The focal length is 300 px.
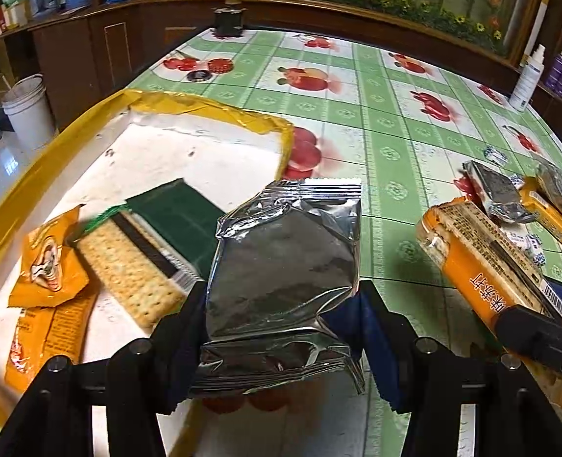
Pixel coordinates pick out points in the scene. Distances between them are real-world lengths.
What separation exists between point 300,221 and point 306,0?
1248mm

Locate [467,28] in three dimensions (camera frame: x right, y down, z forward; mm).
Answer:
(855, -892, 955)

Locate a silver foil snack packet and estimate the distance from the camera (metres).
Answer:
(285,274), 0.111 metres

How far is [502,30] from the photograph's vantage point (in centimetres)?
90.0

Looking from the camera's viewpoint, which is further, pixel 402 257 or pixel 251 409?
pixel 402 257

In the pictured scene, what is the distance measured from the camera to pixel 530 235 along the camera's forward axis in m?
0.223

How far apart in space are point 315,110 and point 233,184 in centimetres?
16.4

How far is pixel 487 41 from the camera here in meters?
0.955

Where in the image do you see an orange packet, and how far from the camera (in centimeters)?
(50, 265), 15.4 centimeters

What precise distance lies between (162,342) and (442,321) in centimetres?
18.8

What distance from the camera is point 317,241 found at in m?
0.121

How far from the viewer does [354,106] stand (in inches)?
14.25

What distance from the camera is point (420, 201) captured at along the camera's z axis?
0.263 meters

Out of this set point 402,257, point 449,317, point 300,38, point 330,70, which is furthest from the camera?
point 300,38

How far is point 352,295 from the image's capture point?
0.108 m

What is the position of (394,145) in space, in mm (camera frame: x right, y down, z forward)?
(127, -91, 314)

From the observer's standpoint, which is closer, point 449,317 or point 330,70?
point 449,317

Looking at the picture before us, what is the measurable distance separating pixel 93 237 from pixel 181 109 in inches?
6.07

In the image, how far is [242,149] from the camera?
27.4 centimetres

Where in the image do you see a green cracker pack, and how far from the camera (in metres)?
(136,265), 0.171 metres
